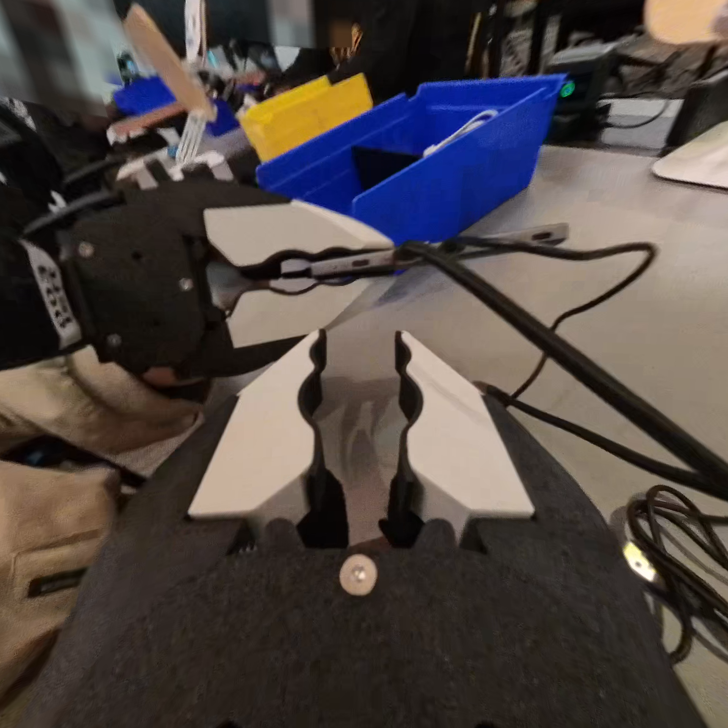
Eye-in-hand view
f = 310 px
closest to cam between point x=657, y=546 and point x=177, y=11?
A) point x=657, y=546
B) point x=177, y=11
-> A) point x=657, y=546
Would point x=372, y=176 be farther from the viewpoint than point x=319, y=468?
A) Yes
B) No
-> A) Yes
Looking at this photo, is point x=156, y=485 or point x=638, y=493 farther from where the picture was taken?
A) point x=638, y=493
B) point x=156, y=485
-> A) point x=638, y=493
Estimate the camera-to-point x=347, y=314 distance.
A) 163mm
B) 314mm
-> A) 163mm
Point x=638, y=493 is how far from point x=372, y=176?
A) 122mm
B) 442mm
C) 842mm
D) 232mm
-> B) 442mm
